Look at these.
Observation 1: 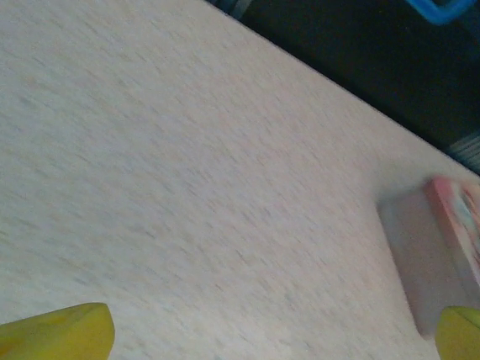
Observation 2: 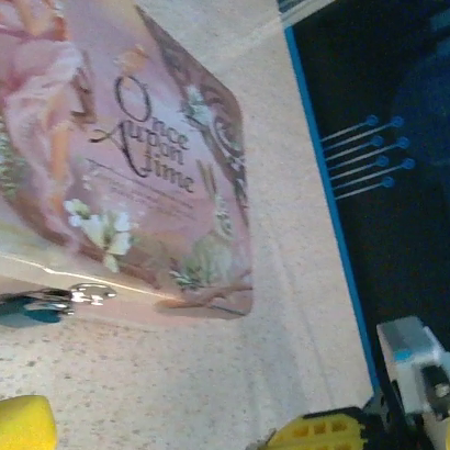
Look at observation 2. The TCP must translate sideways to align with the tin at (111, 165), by 69 millimetres left.
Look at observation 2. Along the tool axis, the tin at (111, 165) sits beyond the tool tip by 141 millimetres.
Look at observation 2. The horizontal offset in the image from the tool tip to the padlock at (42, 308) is 99 millimetres left.
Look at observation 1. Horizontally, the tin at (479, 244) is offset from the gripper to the right.
